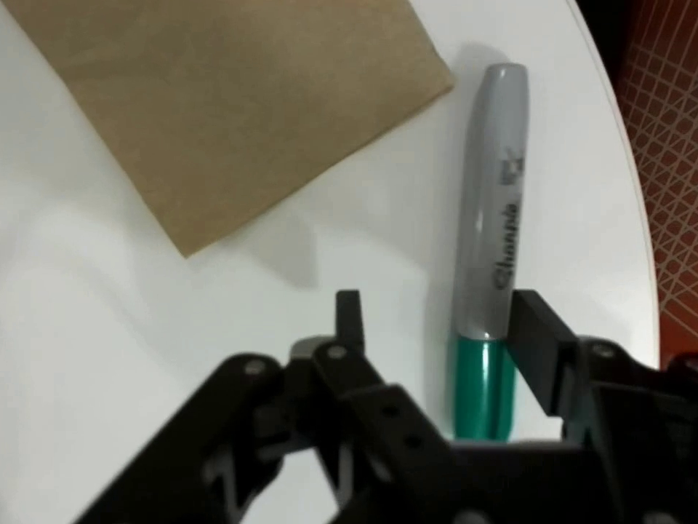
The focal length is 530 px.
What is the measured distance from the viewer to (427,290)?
186 mm

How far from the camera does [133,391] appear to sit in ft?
0.655

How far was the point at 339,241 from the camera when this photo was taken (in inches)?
7.16

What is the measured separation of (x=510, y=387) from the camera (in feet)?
0.599

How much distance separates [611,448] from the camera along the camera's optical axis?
0.283 feet

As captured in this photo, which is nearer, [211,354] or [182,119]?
[182,119]

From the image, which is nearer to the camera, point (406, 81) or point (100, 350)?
point (406, 81)

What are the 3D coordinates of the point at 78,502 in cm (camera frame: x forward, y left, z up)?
(21.4, 11.0, -9.8)

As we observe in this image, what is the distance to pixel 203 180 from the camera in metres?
0.177

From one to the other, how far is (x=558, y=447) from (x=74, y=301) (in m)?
0.166

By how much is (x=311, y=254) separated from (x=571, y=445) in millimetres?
107

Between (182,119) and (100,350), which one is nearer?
(182,119)

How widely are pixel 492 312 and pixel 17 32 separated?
175 mm

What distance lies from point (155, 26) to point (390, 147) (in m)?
0.082

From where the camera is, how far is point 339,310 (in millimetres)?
149

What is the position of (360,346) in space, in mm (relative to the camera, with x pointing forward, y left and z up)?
(131, -3, -21)

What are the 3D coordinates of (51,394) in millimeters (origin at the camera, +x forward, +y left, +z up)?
(201, 113, -50)

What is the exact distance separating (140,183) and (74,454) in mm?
113

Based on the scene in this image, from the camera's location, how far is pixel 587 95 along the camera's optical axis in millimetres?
169

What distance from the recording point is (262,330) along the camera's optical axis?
192 mm
